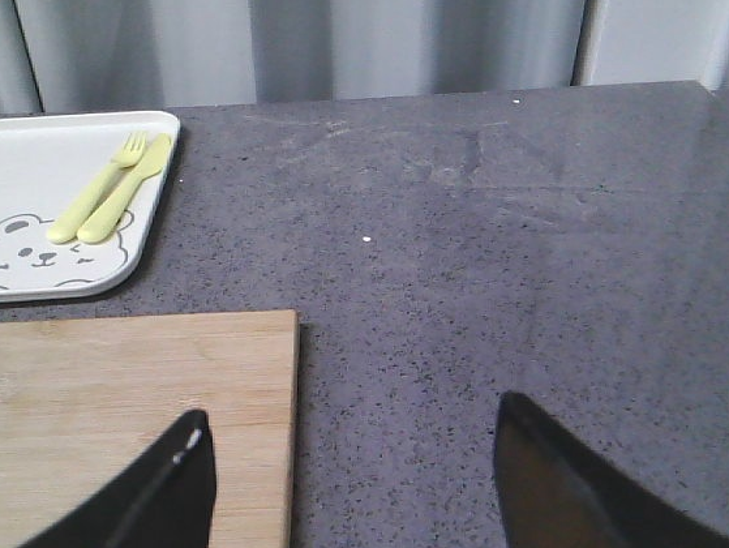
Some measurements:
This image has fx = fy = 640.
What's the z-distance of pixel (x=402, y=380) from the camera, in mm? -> 363 mm.
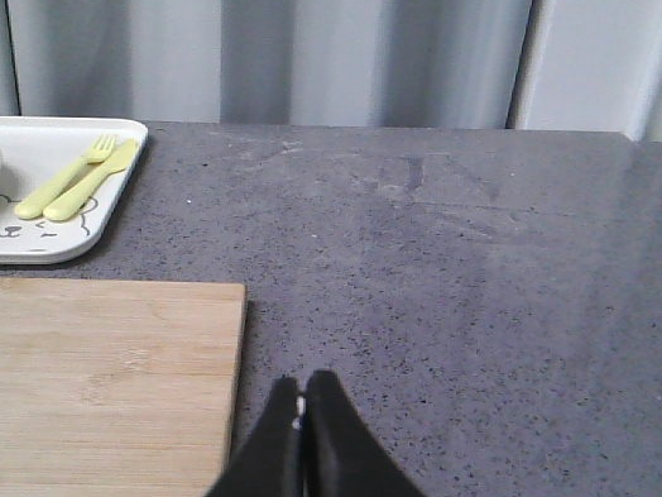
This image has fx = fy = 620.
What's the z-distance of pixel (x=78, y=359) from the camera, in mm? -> 326 mm.
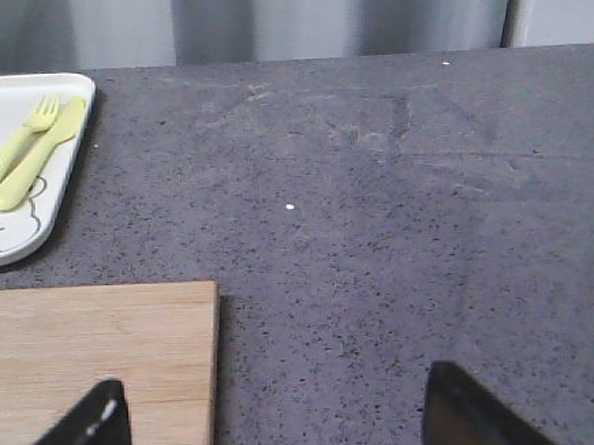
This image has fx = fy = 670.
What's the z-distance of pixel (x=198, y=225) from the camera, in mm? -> 456 mm.
